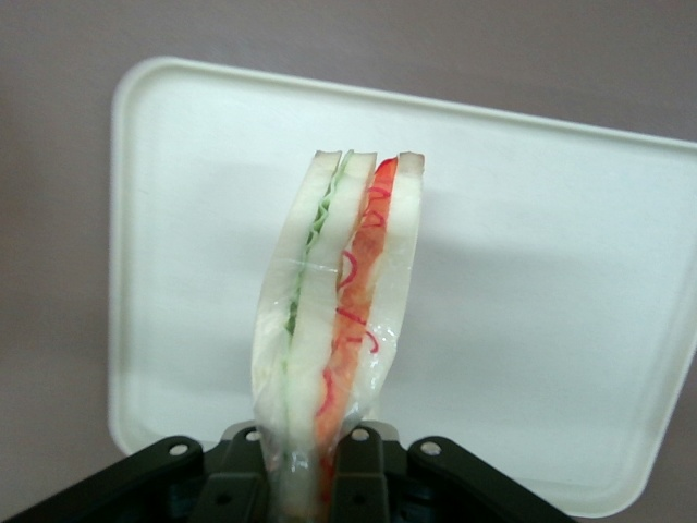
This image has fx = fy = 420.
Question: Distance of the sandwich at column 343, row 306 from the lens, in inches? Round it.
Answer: The depth is 5 inches.

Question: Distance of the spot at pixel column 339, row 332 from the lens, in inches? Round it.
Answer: The depth is 5 inches.

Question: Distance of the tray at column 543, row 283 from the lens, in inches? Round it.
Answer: The depth is 11 inches.

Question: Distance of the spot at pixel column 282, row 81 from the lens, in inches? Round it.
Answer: The depth is 10 inches.

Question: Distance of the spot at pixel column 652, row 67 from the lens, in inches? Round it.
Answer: The depth is 10 inches.

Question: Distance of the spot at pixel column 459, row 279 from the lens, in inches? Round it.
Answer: The depth is 11 inches.

